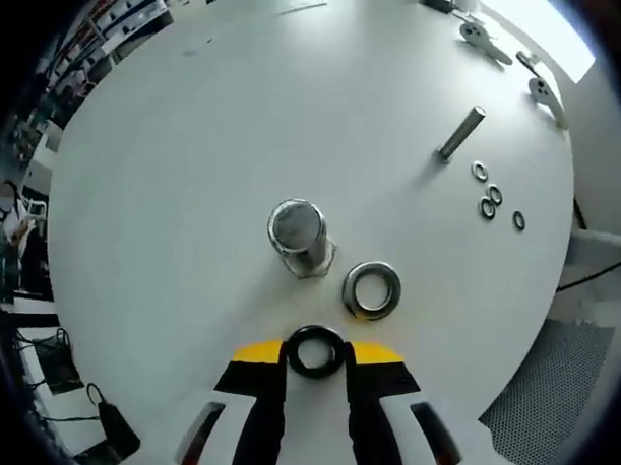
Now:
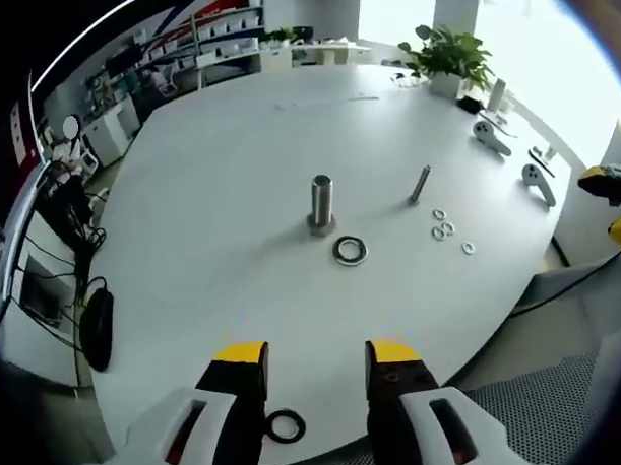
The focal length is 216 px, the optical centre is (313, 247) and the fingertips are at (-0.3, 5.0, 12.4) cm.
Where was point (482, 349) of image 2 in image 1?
[532, 348]
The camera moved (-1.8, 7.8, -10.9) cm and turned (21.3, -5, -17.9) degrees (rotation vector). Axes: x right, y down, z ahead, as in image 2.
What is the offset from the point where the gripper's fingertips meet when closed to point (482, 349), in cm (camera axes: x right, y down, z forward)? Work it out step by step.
Same point in image 1: (532, 348)
Lens distortion: too large to triangulate
Estimated depth ≈ 15.6 cm
Right of the camera ≈ 17.9 cm
Down from the camera ≈ 10.8 cm
From the fingertips = (right, down, depth) - fingertips = (17.9, 10.8, 15.6) - (-0.3, 5.0, 12.4) = (18.2, 5.8, 3.2) cm
Between the fingers? no
